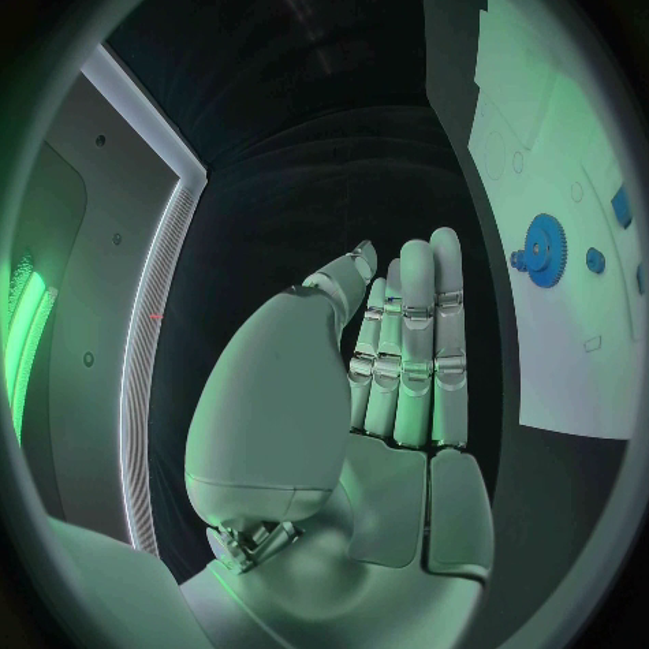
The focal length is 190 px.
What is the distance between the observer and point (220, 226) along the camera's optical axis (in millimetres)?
996

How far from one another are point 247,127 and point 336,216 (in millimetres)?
1135

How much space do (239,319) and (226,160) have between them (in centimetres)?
139.4

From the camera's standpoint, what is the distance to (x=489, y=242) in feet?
0.750

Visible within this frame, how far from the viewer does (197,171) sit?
51.79 inches

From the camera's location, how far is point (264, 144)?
1.064 m

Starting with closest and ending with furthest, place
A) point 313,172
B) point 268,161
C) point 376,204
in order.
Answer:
point 376,204, point 313,172, point 268,161

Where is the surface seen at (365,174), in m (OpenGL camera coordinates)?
(0.167, 0.497, -0.659)

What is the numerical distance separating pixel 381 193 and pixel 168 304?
4.851 feet

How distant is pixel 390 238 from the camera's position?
1.851 feet

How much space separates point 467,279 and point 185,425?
4.393 feet

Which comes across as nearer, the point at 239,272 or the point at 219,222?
the point at 239,272

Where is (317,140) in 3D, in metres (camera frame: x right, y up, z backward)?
(-0.041, 0.815, -0.832)

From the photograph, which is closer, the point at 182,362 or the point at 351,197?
the point at 351,197

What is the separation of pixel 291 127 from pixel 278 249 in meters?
0.862

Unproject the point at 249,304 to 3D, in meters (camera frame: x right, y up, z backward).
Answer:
(-0.314, 0.069, -0.738)

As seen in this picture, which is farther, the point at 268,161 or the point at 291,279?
the point at 268,161

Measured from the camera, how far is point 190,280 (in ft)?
3.298

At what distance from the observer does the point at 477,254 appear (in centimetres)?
44.6

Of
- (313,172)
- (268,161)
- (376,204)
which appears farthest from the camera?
(268,161)

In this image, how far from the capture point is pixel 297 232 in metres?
0.719

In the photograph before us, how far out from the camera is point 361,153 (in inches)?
27.34

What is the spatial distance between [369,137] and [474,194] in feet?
2.258
